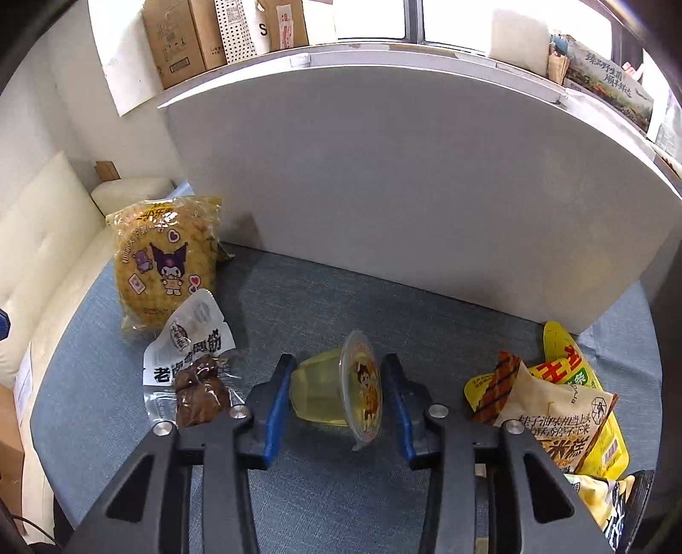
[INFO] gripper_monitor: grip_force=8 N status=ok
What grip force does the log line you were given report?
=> 8 N
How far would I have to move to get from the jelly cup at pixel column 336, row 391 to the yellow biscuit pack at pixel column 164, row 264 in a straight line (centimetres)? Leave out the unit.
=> 12.0
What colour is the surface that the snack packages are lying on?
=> The surface is a dark blue-grey.
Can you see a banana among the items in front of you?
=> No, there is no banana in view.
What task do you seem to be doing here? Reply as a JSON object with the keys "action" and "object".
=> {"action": "grasping", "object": "jelly cup"}
